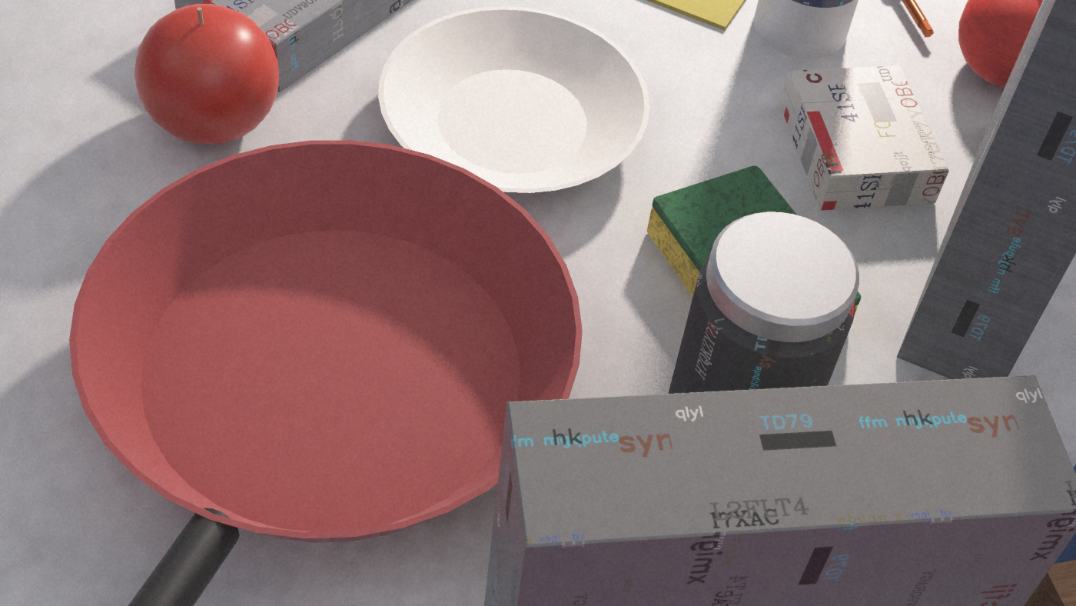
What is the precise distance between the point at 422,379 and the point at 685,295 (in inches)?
6.01

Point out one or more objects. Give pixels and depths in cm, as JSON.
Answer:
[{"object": "box", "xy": [862, 138], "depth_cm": 82.9}, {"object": "pan", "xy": [317, 345], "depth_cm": 73.5}]

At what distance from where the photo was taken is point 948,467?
1.729 ft

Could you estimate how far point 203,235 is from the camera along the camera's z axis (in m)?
0.755

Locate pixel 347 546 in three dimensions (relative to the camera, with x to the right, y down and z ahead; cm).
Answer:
(-8.7, 11.1, 66.9)

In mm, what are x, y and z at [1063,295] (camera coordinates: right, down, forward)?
(288, -4, 803)

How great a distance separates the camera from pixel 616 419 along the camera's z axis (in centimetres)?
52.9

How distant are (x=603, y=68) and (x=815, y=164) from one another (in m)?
0.137

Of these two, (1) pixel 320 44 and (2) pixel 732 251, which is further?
(1) pixel 320 44

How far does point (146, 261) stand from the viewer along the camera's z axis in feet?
2.398

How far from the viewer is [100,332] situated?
2.278 feet

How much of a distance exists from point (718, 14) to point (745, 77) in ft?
0.184

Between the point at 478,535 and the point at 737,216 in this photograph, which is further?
the point at 737,216

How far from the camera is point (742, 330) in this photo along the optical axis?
0.615m

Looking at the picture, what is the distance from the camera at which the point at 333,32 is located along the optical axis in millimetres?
864

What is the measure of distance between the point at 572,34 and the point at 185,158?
240 mm

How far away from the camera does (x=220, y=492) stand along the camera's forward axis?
676mm

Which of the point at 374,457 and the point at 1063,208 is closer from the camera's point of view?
the point at 1063,208
